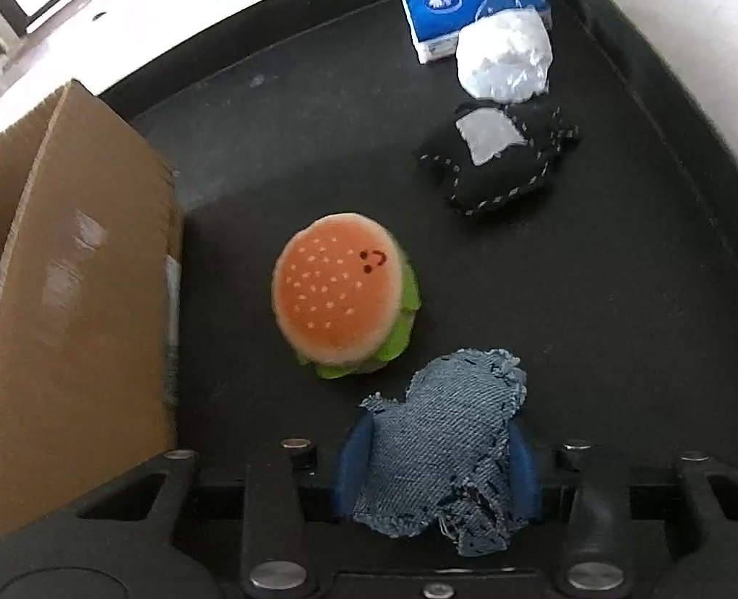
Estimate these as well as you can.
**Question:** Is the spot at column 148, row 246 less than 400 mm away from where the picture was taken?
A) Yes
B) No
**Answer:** A)

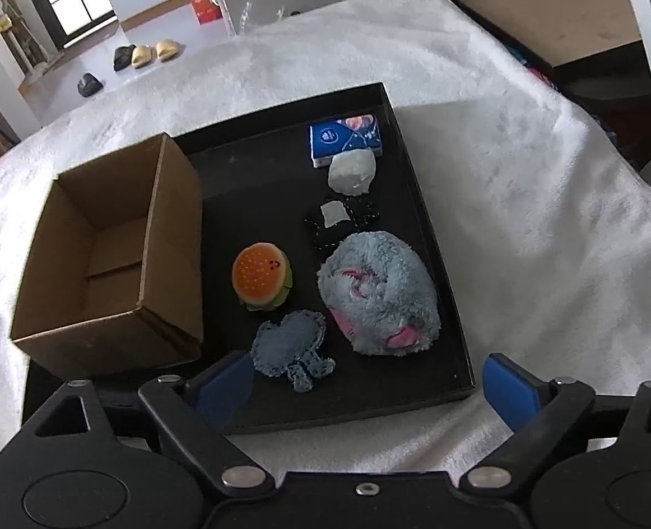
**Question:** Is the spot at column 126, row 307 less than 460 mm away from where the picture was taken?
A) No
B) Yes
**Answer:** B)

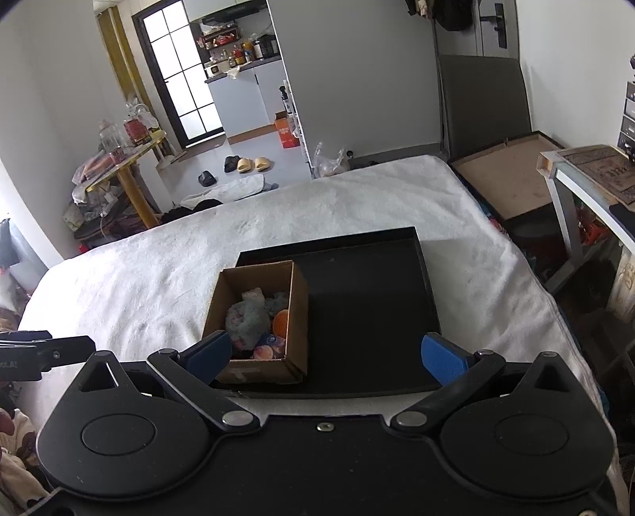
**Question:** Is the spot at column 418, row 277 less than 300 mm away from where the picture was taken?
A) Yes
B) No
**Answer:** B)

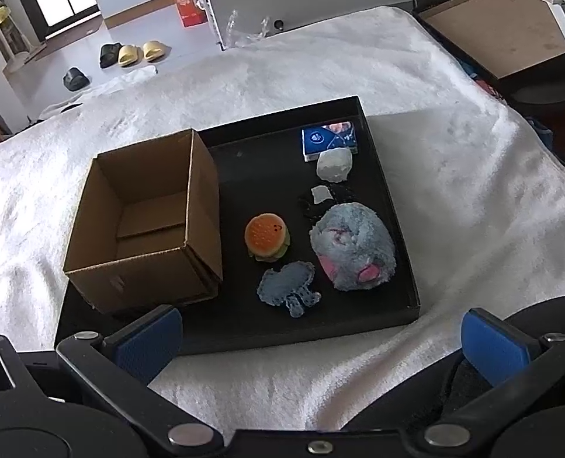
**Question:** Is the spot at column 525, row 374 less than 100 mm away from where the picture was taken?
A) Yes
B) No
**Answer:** A)

